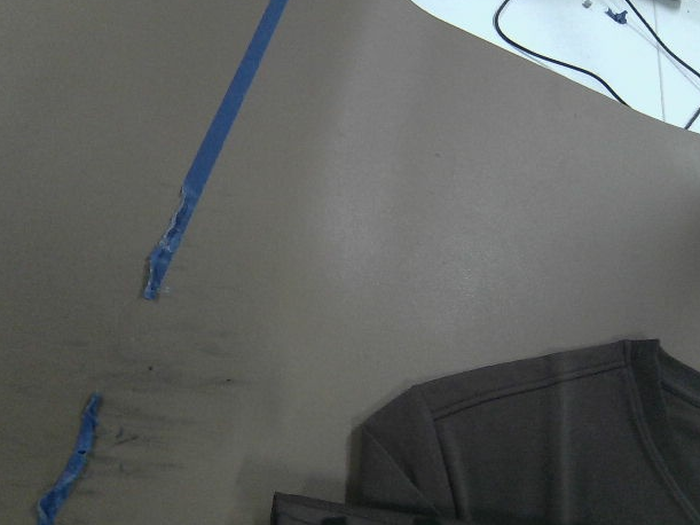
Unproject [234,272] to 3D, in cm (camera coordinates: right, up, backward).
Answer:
(-5.5, -0.5, -25.1)

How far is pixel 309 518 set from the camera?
202 millimetres

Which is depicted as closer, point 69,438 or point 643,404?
point 69,438

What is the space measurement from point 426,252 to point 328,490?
13.1 centimetres

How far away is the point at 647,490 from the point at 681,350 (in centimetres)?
9.1

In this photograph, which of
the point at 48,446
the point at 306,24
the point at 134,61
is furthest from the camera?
the point at 306,24

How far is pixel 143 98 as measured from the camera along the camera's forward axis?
10.76 inches

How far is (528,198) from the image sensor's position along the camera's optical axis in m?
0.330

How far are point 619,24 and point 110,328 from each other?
0.671 meters

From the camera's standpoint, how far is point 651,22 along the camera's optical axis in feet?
2.181

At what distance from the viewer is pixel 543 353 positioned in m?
0.288

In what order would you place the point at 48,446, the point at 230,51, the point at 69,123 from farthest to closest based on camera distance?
the point at 230,51 → the point at 69,123 → the point at 48,446

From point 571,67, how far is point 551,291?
373 mm

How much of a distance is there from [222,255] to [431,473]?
139 millimetres

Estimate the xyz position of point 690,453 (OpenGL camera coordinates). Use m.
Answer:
(0.186, -0.104, -0.291)

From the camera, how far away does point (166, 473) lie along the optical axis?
209 mm

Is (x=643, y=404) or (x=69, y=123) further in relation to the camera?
(x=643, y=404)

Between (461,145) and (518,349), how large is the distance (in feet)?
0.422

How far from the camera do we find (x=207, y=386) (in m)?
0.227

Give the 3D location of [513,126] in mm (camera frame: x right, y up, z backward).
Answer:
(108, 89, -351)

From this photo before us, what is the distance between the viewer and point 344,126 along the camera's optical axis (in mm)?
306

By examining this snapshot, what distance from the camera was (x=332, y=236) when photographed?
10.86 inches

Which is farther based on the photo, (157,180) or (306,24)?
(306,24)
